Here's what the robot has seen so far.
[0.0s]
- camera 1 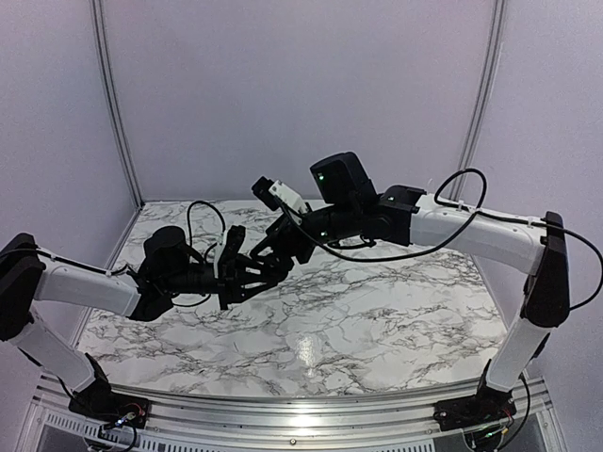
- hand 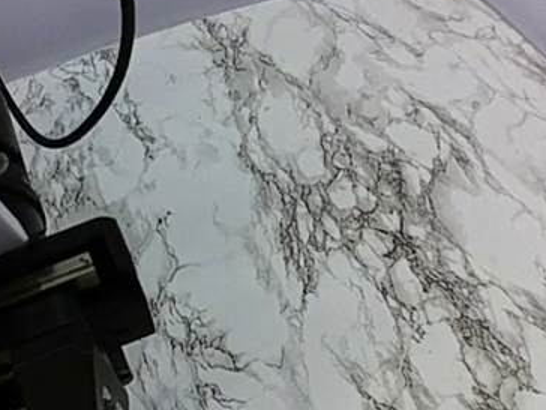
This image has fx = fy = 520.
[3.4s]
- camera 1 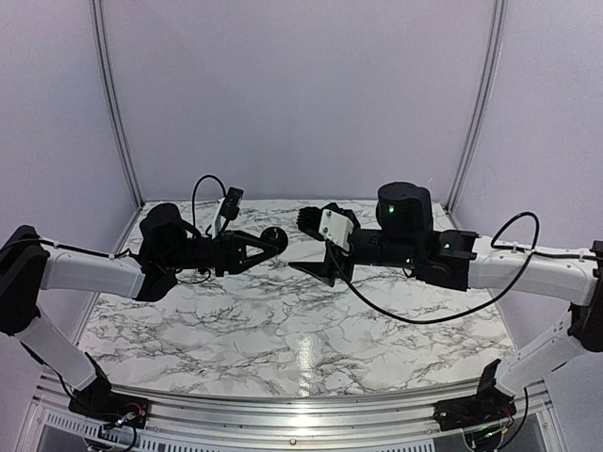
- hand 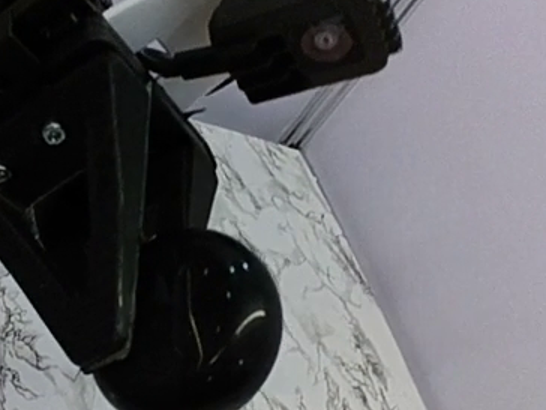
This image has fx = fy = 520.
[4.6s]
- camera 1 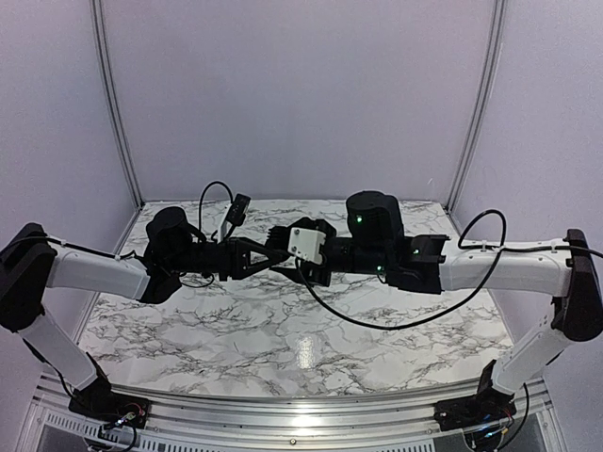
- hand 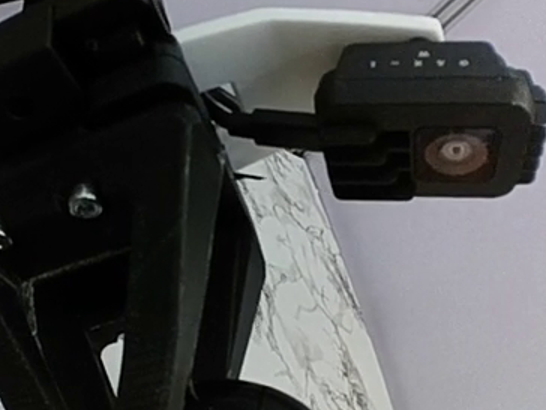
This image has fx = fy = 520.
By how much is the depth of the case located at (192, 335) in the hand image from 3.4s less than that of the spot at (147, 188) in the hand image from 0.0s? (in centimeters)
33.0 centimetres
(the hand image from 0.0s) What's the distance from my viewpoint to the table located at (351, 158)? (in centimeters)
46.0 centimetres
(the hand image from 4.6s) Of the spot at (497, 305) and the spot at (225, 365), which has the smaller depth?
the spot at (225, 365)
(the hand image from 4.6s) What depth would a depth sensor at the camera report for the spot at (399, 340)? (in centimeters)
66.7 centimetres
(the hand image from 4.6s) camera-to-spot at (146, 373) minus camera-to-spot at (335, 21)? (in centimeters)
-3.7 centimetres
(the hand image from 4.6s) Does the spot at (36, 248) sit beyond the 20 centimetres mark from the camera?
no
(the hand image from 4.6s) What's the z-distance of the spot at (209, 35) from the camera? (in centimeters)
11.9 centimetres
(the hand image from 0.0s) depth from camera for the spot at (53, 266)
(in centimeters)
12.8 centimetres
